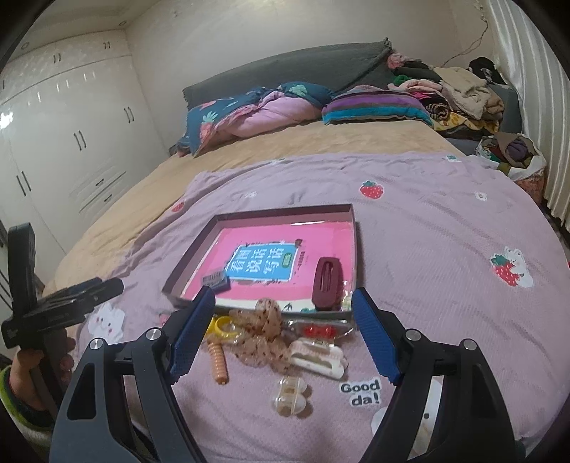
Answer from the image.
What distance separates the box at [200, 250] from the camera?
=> 43.0 cm
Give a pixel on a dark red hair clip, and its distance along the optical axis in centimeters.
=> [326, 282], 29.4 cm
